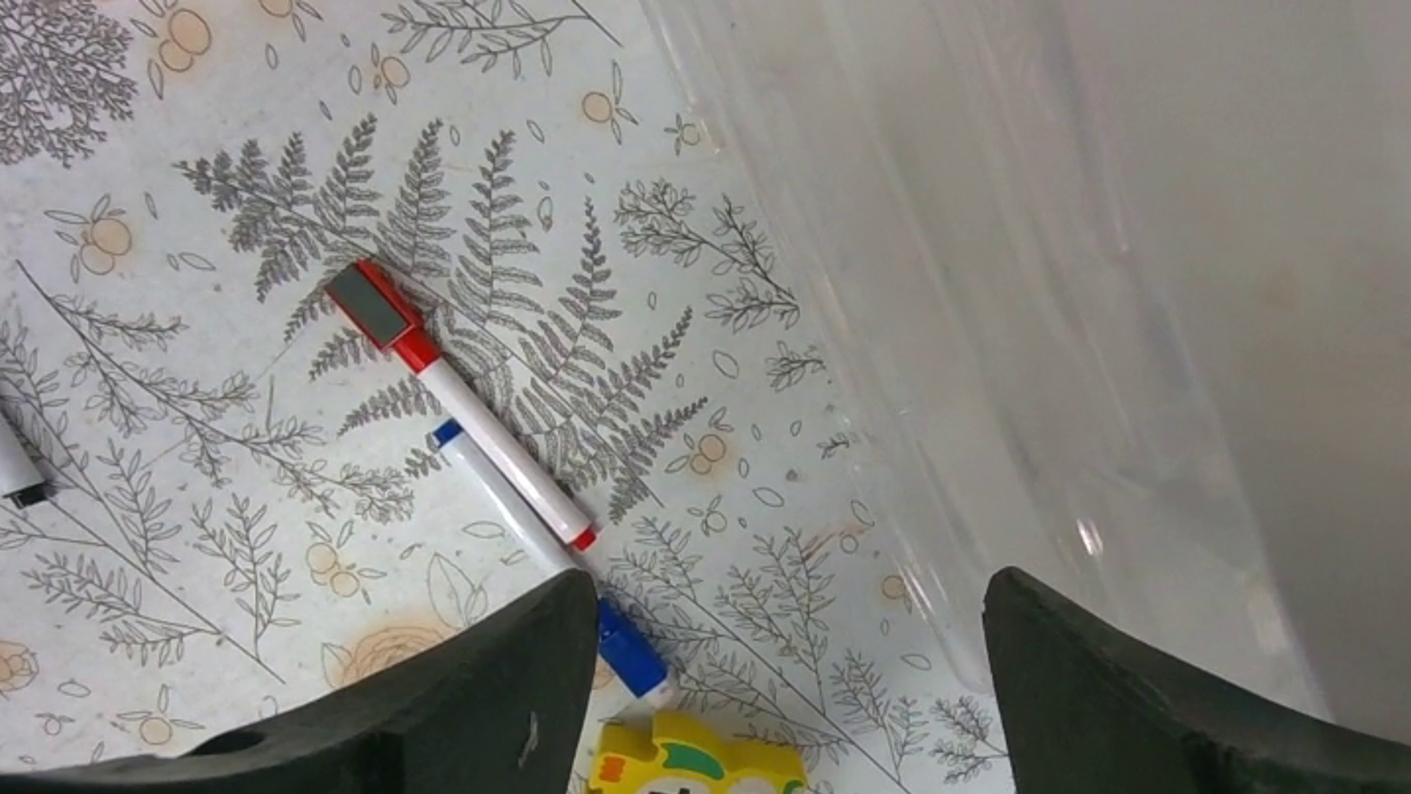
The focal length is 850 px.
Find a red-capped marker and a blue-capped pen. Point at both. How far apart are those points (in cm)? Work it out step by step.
Red-capped marker: pixel (360, 289), depth: about 23.6 cm
Blue-capped pen: pixel (637, 667), depth: about 27.0 cm
Gap in the image plane: about 13.3 cm
Depth gap = 27.0 - 23.6 = 3.4 cm
Straight-line distance = sqrt(gap in the image plane^2 + depth gap^2) = sqrt(13.3^2 + 3.4^2) = 13.7 cm
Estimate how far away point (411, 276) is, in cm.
24.8
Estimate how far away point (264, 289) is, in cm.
24.3
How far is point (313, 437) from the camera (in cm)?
25.3
